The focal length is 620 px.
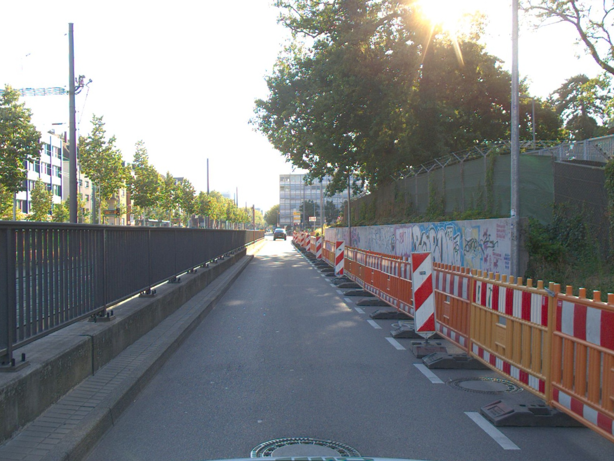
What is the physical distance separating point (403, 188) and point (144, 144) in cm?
1778

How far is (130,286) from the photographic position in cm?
797

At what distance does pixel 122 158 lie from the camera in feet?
102

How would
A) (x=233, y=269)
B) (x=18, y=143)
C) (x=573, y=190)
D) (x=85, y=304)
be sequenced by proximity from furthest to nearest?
(x=233, y=269), (x=18, y=143), (x=573, y=190), (x=85, y=304)

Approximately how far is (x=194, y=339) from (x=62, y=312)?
3.57 m

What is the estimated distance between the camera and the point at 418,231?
21.6m

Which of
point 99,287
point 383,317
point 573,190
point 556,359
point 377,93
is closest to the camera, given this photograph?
point 556,359

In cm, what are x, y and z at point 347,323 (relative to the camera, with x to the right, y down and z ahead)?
(72, 156, 1096)

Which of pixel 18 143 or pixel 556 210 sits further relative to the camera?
pixel 18 143

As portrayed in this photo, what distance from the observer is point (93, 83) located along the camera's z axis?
87.2ft

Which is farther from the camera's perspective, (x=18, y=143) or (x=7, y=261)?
(x=18, y=143)

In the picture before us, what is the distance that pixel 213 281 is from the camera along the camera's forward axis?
55.1ft

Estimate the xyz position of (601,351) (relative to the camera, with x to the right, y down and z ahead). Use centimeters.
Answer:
(217, 85, 463)

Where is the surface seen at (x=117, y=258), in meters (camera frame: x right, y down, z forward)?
(-2.27, 0.32, 7.37)

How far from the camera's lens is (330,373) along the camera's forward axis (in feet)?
22.7

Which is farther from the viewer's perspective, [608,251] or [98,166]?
[98,166]

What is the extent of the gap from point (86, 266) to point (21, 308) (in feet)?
5.34

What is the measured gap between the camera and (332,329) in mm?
10085

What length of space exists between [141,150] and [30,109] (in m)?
19.9

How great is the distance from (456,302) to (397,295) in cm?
386

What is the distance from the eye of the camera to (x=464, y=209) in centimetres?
2183

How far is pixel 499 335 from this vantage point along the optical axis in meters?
6.55

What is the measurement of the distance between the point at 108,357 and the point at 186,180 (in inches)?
2166
